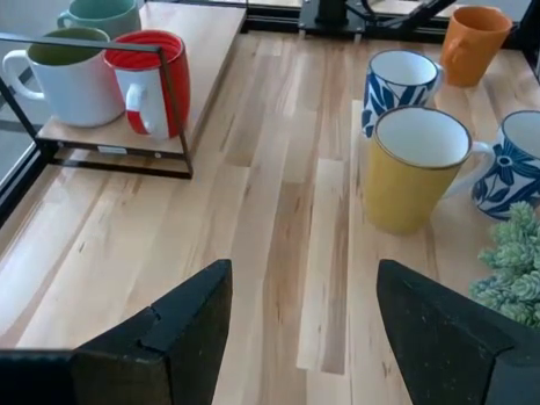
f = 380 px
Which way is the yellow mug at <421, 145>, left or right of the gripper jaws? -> right
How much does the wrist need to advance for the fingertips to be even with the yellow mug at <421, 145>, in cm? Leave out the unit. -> 30.8
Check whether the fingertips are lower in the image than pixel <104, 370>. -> no
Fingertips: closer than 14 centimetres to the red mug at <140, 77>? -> no
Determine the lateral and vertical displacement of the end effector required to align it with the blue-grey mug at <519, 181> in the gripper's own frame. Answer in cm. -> right: 24.5, down: 4.8
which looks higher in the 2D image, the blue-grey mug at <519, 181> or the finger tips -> the blue-grey mug at <519, 181>
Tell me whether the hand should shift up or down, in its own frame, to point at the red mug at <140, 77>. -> up
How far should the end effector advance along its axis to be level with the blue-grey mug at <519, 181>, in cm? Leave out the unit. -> 28.3
